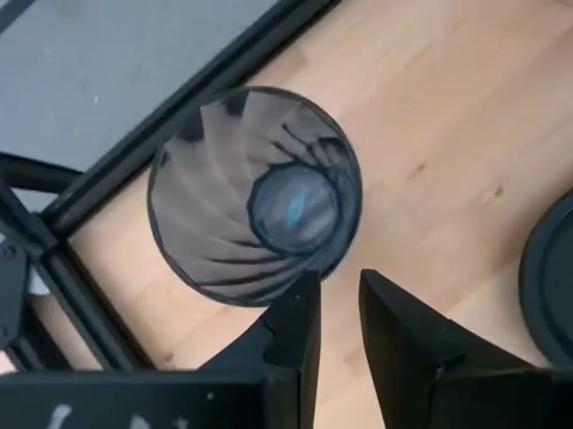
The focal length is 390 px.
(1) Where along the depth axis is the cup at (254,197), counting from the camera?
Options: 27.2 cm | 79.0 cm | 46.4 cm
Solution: 27.2 cm
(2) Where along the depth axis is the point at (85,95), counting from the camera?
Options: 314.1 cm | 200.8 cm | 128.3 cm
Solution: 128.3 cm
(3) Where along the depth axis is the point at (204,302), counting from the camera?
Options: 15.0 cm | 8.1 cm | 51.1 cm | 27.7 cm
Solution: 27.7 cm
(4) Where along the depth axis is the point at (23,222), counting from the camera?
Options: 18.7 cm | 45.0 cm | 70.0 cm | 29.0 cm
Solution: 29.0 cm
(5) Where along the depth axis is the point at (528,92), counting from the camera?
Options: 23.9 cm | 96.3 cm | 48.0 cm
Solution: 23.9 cm
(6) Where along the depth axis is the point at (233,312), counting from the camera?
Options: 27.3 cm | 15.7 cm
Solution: 27.3 cm
